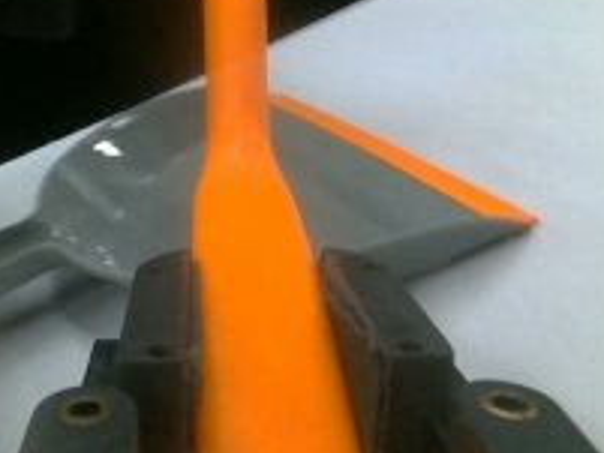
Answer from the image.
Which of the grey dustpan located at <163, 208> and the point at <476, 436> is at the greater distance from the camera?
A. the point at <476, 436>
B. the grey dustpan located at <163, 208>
B
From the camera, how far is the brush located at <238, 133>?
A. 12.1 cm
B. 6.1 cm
A
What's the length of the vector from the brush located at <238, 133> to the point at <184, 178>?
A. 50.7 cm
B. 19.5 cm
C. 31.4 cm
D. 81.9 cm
B
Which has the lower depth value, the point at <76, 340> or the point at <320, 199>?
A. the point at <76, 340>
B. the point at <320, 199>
A
